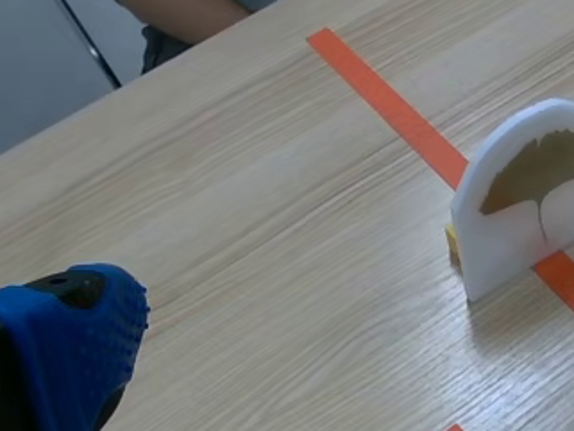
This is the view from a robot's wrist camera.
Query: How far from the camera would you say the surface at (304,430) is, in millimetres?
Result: about 342 millimetres
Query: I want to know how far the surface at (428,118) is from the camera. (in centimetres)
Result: about 43.7 centimetres
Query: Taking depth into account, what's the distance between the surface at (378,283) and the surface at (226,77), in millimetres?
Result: about 217 millimetres
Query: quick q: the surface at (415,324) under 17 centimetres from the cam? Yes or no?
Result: no
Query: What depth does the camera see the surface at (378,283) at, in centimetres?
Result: about 37.8 centimetres
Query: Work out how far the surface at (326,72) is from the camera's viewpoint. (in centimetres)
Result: about 49.1 centimetres
